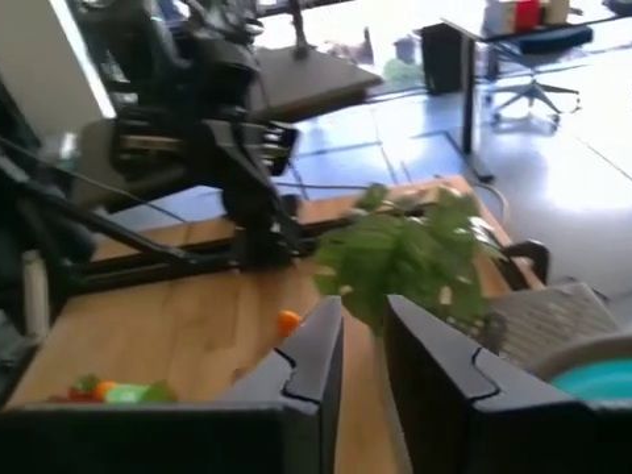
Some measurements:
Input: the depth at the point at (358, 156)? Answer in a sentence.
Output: The depth of the point at (358, 156) is 114.7 inches.
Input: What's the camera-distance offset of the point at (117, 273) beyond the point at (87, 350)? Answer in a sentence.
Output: From the camera, the point at (117, 273) is more distant than the point at (87, 350) by 5.0 inches.
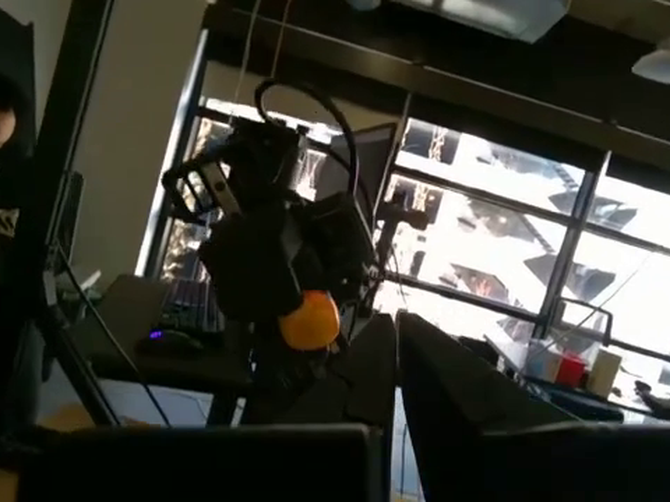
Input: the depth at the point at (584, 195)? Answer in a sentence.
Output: The depth of the point at (584, 195) is 131.3 inches.
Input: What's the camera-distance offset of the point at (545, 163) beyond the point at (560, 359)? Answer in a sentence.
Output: From the camera, the point at (545, 163) is more distant than the point at (560, 359) by 52.5 inches.
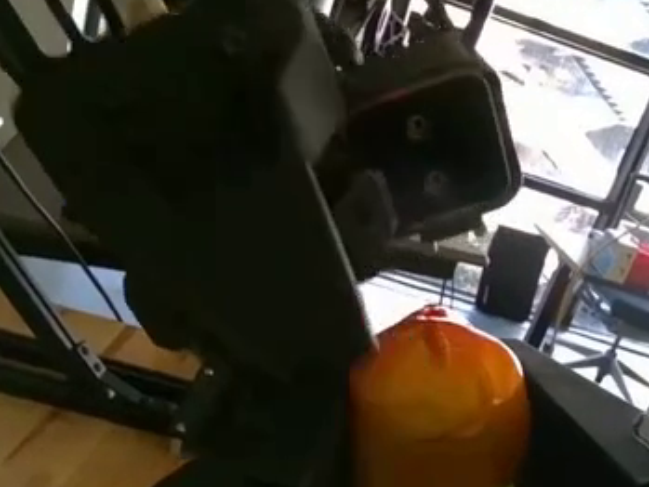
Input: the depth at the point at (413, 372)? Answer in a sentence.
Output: The depth of the point at (413, 372) is 3.3 inches.
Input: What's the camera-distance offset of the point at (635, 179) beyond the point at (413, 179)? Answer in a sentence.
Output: From the camera, the point at (635, 179) is more distant than the point at (413, 179) by 124.8 inches.
